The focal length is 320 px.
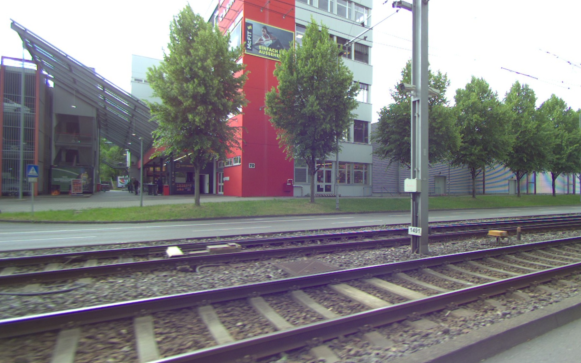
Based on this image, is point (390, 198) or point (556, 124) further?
point (556, 124)

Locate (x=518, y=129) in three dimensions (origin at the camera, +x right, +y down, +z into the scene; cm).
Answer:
(2678, -591, 3671)

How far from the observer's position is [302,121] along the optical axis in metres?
23.3

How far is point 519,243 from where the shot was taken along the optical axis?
7394 millimetres

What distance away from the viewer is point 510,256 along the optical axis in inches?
259

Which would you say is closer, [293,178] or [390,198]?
[390,198]

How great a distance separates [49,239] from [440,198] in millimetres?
30475

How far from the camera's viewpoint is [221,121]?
763 inches

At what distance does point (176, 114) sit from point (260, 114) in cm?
1159

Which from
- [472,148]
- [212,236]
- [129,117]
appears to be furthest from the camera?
[129,117]

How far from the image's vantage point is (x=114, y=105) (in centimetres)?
3436

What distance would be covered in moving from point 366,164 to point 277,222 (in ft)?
80.3

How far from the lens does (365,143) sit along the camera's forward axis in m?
35.8

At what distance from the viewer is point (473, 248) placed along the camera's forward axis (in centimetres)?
659

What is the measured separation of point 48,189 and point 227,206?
26.0 meters

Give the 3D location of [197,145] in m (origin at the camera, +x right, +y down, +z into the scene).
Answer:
(-5.00, -1.86, 17.52)

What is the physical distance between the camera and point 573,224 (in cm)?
1179

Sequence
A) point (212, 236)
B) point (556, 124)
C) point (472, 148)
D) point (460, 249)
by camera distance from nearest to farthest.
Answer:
1. point (460, 249)
2. point (212, 236)
3. point (472, 148)
4. point (556, 124)

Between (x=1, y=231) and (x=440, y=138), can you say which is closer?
(x=1, y=231)

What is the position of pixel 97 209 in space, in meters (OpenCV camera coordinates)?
(-10.41, 1.44, 17.69)

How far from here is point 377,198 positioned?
27921mm

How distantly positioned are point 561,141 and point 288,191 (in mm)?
36552

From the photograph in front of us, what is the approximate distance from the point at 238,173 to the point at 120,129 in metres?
24.9
